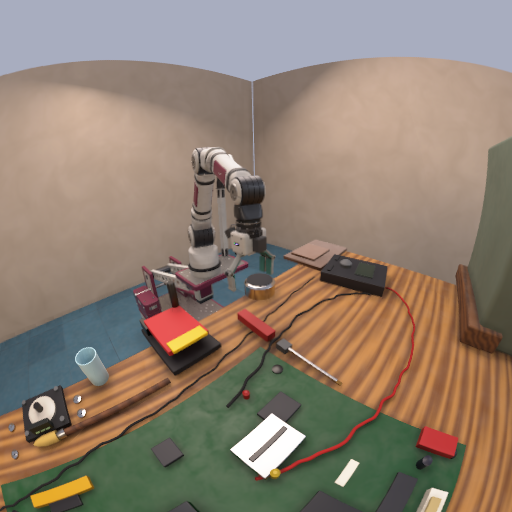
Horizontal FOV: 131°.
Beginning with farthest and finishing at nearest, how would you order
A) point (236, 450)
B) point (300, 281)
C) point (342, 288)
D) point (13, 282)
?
point (13, 282), point (300, 281), point (342, 288), point (236, 450)

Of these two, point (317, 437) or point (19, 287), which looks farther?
point (19, 287)

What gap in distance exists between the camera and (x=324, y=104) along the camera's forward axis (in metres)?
2.176

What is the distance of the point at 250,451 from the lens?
1.001ft

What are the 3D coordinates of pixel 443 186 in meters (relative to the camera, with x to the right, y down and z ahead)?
(1.861, -0.690, 1.607)

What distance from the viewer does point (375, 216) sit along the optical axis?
7.408 ft

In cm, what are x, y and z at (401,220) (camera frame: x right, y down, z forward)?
(156.9, -38.3, 205.3)

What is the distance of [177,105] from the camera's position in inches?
82.77

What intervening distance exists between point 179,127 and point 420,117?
2.641 m

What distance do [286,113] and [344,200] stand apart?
1.402m

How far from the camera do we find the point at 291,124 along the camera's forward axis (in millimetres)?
2581

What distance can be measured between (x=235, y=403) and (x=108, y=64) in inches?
112.89

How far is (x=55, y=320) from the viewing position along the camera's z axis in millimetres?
1653

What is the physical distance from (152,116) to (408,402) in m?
2.878

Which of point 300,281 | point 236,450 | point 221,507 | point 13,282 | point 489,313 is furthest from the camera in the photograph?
point 13,282

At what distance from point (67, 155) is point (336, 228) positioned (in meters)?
3.101

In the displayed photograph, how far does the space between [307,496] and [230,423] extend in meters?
0.222

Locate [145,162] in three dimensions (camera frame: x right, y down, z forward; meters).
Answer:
(-1.197, -1.013, 2.088)

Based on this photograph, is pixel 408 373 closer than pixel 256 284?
Yes

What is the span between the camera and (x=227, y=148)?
9.255 feet

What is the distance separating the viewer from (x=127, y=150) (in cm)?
189.4

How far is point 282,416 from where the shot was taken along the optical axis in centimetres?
38.2
